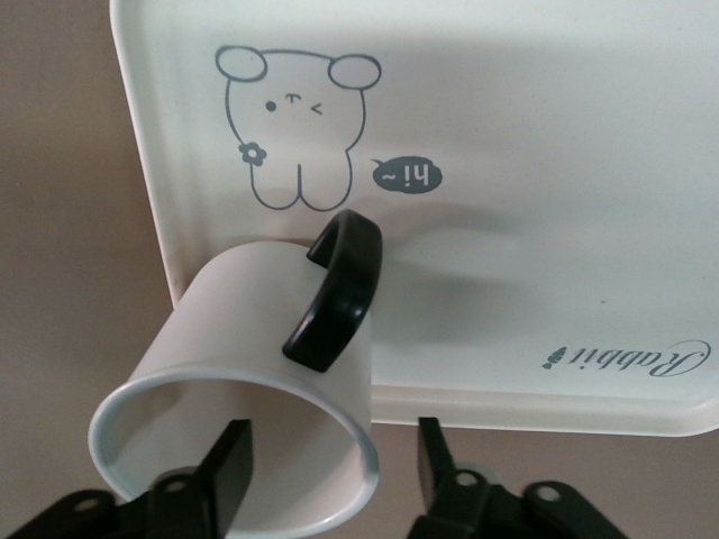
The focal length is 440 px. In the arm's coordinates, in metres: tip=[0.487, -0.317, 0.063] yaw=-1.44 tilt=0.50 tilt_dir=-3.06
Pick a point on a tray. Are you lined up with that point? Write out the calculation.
Tray: pixel (539, 168)
Where the gripper would land: (345, 322)
Offset right in the image ~ 0.082 m
Offset up in the image ~ 0.080 m
Image right, in the arm's axes = (cos(yaw), sin(yaw)) = (cos(-1.44), sin(-1.44)) = (0.130, -0.991)
Image up, in the arm's axes = (-sin(yaw), cos(yaw)) = (0.991, 0.130)
Move = offset right * image right + offset up * image up = 0.082 * (0.130, -0.991) + 0.080 * (0.991, 0.130) = (0.090, -0.071) m
Goal = tip + move = (0.487, -0.317) + (0.090, -0.071) = (0.577, -0.388) m
Distance to move = sqrt(0.090**2 + (-0.071)**2) = 0.115 m
Lined up (within 0.02 m)? 0.115 >= 0.02, so no
